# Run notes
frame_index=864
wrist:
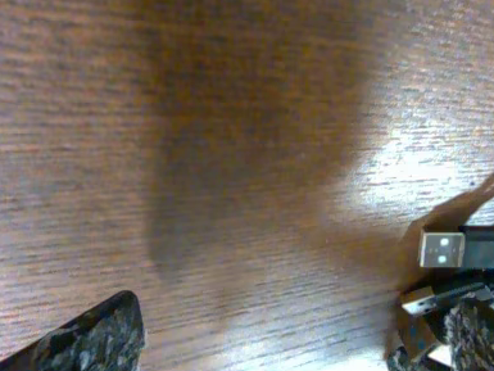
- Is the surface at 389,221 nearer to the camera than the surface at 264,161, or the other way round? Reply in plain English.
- Out of the surface at 264,161 and the surface at 389,221, closest to the camera is the surface at 264,161.
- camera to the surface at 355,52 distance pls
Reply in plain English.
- The depth at the surface at 355,52 is 89 millimeters.
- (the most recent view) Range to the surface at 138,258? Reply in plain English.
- In camera coordinates, the surface at 138,258 has a depth of 106 millimeters.
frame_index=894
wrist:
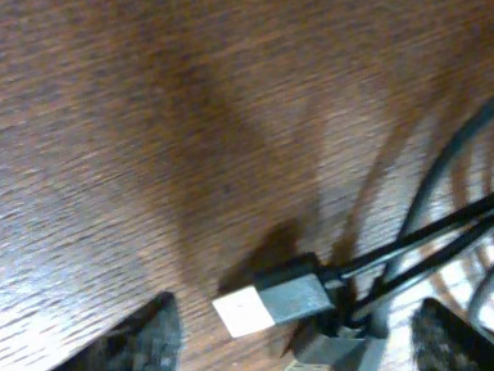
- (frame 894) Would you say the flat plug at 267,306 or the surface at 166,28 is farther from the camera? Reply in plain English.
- Of the flat plug at 267,306 and the surface at 166,28, the one sitting further away is the flat plug at 267,306.
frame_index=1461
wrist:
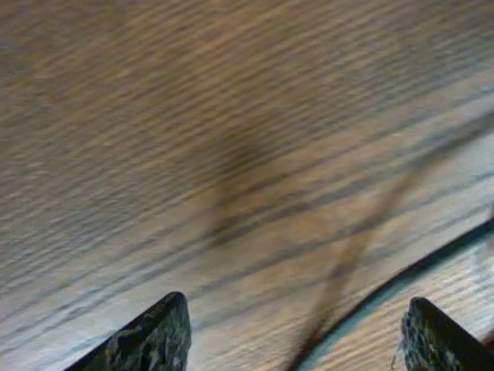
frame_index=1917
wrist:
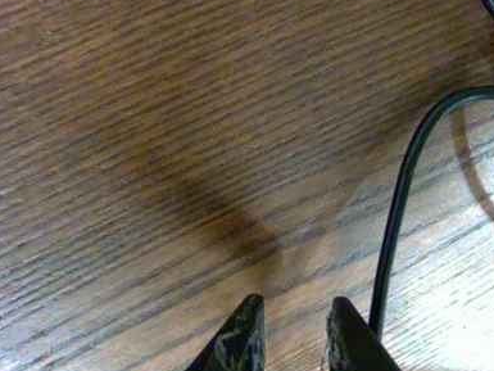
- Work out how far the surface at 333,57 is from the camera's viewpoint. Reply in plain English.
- From the lens, the surface at 333,57 is about 92 millimeters away.
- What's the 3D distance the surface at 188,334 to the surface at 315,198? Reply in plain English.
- Measured point to point, the surface at 188,334 and the surface at 315,198 are 45 millimeters apart.
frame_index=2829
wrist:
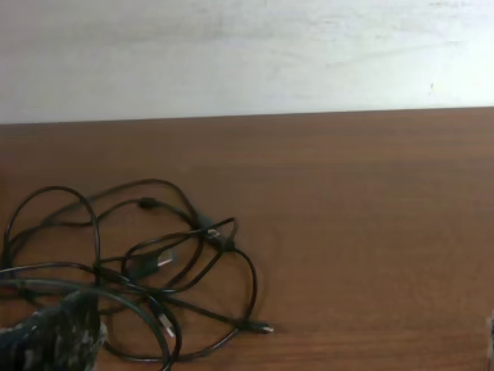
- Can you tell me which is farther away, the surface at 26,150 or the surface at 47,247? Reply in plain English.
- Between the surface at 26,150 and the surface at 47,247, the object deeper in the scene is the surface at 26,150.
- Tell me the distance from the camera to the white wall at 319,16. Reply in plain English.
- The camera sees the white wall at 319,16 at a depth of 539 millimeters.
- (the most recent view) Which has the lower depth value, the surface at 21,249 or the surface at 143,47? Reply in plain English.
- The surface at 21,249 and the surface at 143,47 differ in depth, and the closer of them is the surface at 21,249.
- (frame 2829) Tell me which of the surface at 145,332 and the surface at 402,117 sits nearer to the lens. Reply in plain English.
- Between the surface at 145,332 and the surface at 402,117, the one closer to the camera is the surface at 145,332.
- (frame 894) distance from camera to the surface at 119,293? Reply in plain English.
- Measured from the camera, the surface at 119,293 is 106 millimeters away.
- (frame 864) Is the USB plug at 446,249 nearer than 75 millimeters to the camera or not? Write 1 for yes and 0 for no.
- 0
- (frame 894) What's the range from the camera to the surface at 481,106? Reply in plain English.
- The surface at 481,106 lies at roughly 100 millimeters from the camera.
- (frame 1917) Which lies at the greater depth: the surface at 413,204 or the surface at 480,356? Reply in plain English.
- From the camera's viewpoint, the farther of the surface at 413,204 and the surface at 480,356 is the surface at 480,356.
